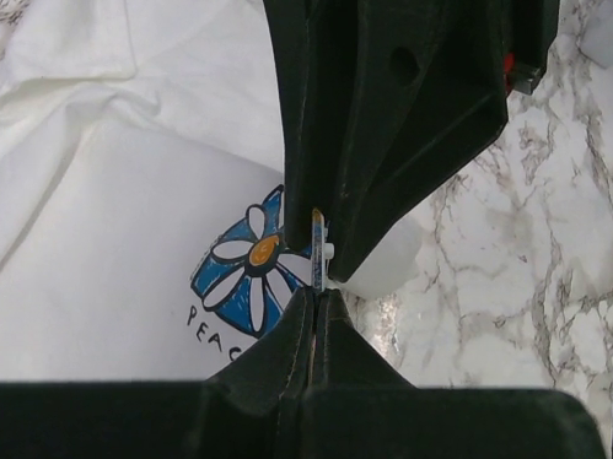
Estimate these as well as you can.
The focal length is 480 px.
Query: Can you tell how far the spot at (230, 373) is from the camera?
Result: 0.084 m
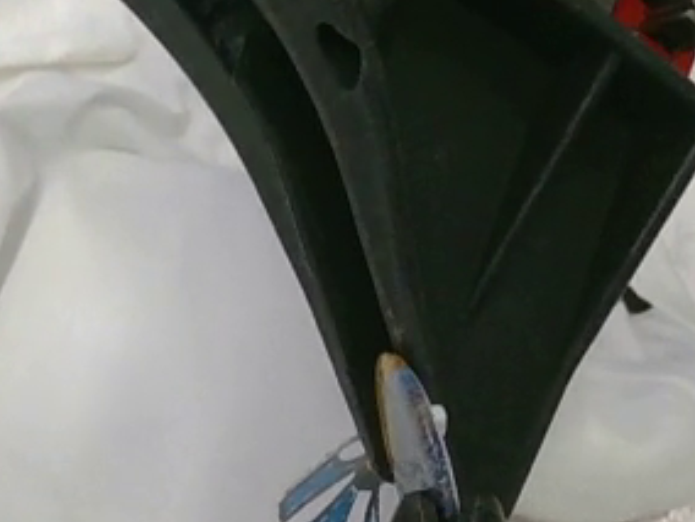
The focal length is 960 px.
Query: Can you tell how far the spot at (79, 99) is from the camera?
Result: 0.392 m
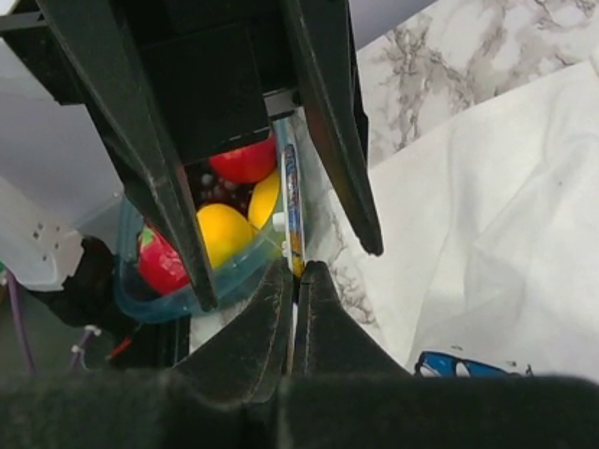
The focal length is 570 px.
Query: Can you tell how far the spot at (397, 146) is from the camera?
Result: 0.617 m
